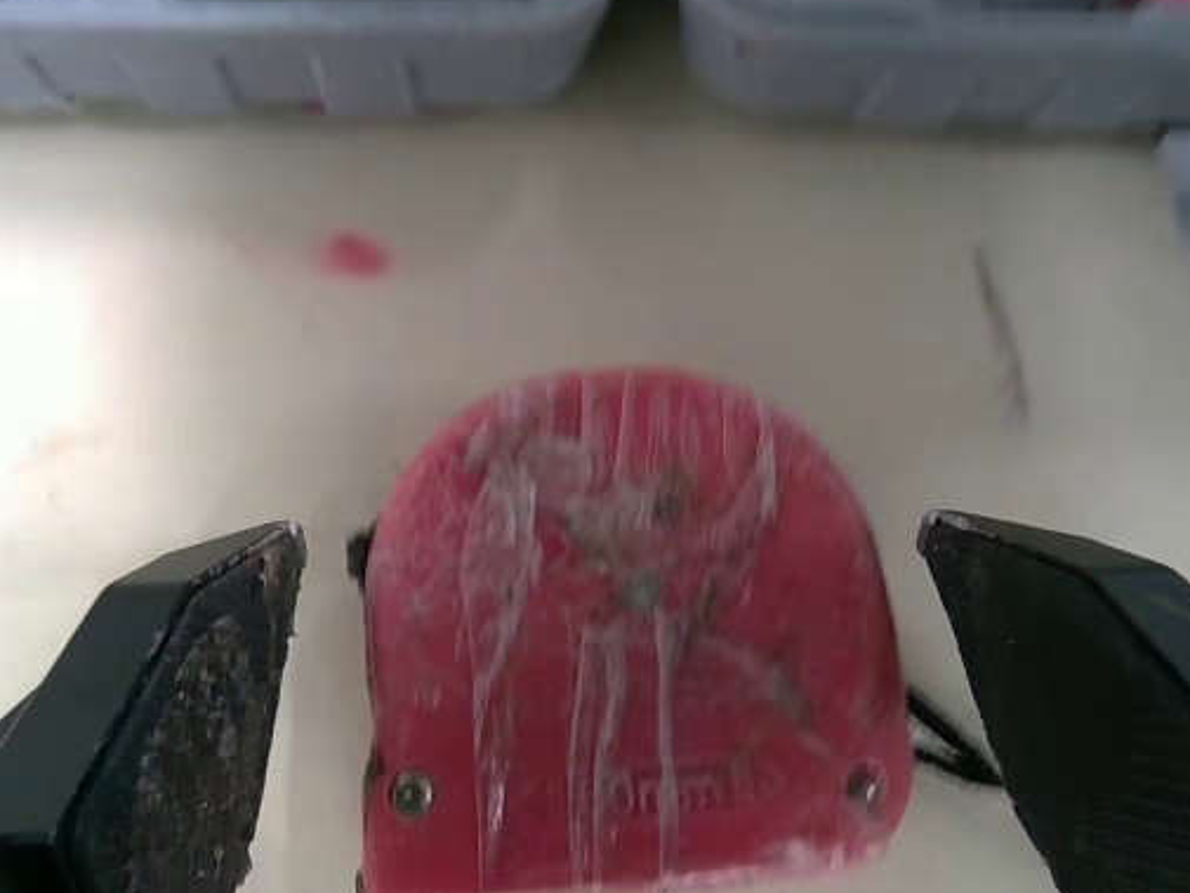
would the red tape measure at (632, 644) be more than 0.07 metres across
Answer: nope
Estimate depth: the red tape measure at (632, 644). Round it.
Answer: 0.09 metres
